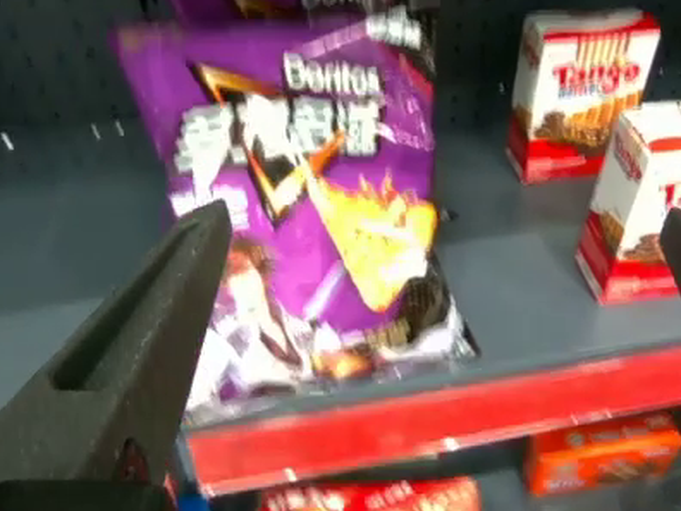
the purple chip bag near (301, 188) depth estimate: 32.0 centimeters
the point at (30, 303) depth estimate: 46.2 centimeters
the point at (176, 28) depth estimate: 34.9 centimeters
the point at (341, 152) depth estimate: 33.1 centimeters
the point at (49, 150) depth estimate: 55.1 centimeters
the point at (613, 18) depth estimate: 41.9 centimeters
